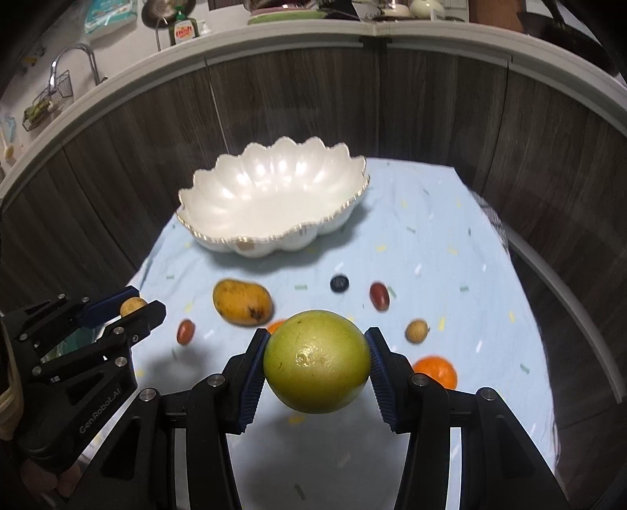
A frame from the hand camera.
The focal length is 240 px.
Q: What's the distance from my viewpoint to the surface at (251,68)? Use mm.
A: Around 381 mm.
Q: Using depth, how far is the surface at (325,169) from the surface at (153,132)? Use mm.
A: Just about 401 mm.
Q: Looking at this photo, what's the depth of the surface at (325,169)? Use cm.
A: Its depth is about 39.3 cm.
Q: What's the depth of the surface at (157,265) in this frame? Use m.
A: I'd estimate 0.312 m.
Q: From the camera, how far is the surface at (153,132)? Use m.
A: It's 0.381 m away.
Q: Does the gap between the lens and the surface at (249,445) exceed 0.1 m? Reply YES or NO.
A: YES
